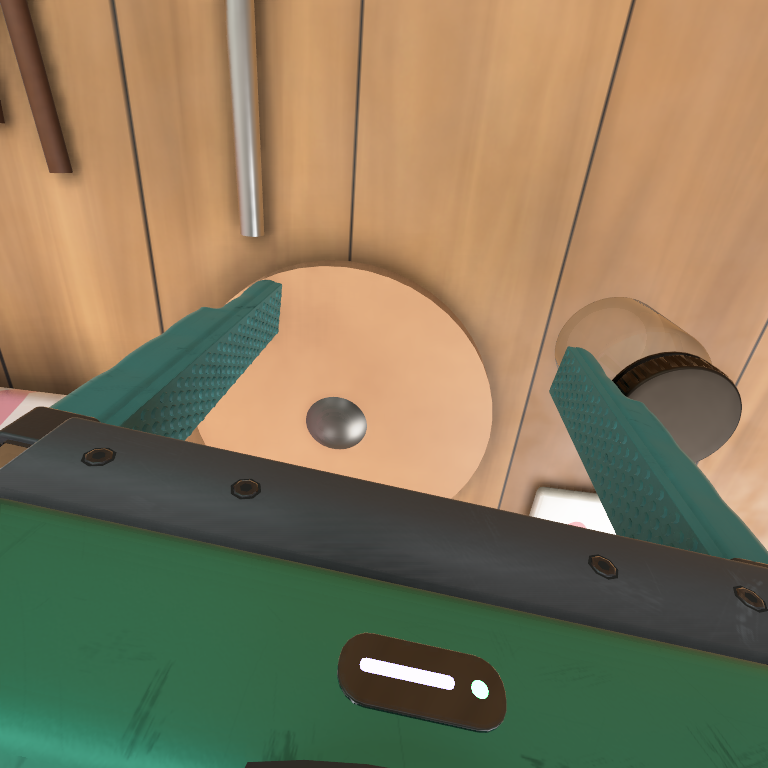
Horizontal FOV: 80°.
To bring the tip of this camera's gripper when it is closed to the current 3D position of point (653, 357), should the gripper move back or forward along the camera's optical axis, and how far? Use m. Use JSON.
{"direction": "back", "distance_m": 0.027}

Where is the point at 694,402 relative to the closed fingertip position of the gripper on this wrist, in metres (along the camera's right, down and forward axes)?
(0.103, 0.028, -0.033)

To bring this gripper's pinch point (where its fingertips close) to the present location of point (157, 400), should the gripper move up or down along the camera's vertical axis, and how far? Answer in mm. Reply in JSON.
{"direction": "down", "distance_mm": 25}

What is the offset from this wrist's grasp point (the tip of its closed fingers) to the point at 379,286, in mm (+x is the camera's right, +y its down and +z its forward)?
(-18, -29, 24)

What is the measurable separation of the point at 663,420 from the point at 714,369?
2.6 cm

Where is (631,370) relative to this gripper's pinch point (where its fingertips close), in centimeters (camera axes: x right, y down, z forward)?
(8.3, 1.5, -2.6)

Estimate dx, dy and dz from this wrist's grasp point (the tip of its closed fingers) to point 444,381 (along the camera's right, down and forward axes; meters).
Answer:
(0.017, 0.019, 0.043)

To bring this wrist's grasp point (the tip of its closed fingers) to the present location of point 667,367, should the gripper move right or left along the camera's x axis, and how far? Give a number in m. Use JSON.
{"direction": "right", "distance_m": 0.090}

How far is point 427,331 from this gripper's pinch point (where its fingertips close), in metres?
0.033

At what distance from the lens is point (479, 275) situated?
238mm

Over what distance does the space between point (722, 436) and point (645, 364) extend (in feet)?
0.137

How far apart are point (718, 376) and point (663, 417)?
24 millimetres

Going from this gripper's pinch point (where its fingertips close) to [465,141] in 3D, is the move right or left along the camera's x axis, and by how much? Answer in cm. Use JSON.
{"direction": "right", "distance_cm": 2.2}

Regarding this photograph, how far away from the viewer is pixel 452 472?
0.914 feet

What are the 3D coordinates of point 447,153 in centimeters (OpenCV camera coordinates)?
(3.0, -10.9, 21.3)

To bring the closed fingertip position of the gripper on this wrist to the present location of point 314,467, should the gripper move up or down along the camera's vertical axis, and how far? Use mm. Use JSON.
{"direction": "down", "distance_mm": 73}

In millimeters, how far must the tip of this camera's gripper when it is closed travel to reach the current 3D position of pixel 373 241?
64

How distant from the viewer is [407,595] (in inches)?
2.38

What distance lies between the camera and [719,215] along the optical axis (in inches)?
8.45

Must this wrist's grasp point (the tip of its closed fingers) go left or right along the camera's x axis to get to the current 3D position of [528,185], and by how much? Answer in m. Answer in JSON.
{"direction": "right", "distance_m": 0.053}
